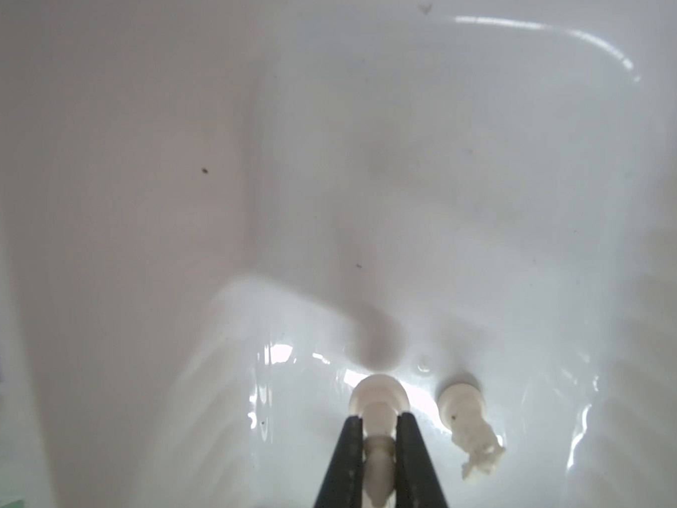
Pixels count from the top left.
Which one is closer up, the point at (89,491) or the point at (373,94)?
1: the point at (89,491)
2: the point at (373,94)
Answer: 1: the point at (89,491)
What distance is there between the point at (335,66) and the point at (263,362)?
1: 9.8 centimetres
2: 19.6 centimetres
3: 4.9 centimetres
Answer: 1: 9.8 centimetres
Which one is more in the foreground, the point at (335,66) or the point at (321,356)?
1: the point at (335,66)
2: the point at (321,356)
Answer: 1: the point at (335,66)
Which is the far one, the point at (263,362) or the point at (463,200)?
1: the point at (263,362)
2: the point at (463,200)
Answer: 1: the point at (263,362)
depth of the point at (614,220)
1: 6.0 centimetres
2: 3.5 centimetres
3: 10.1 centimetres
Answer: 3: 10.1 centimetres
